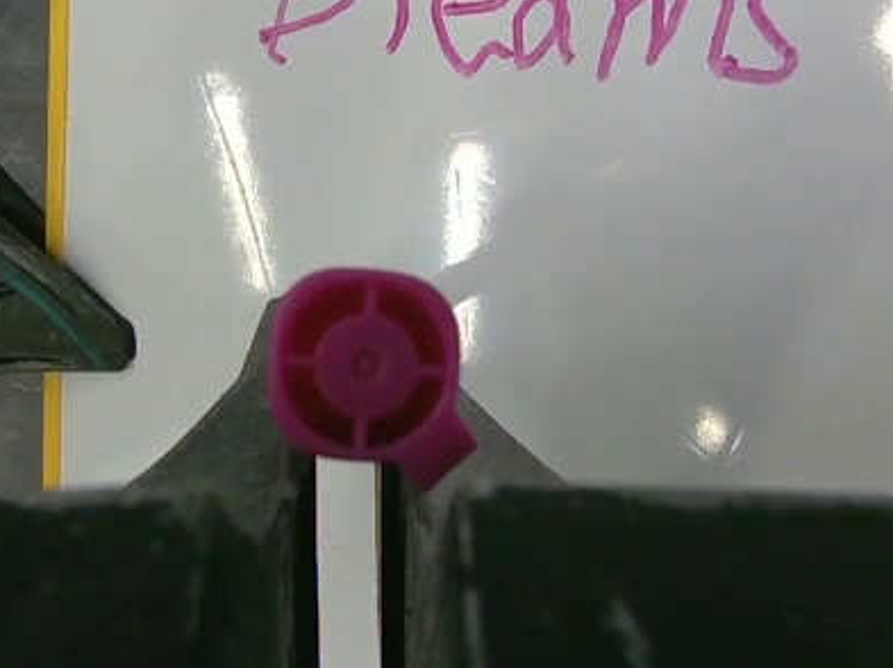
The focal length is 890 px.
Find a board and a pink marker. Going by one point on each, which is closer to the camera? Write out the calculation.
Board: at (682, 53), depth ≈ 17.5 cm
Pink marker: at (364, 341), depth ≈ 6.6 cm
Compare the depths: 6.6 < 17.5
Answer: pink marker
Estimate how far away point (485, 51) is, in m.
0.19
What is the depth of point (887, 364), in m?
0.17
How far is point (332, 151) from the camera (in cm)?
21.1
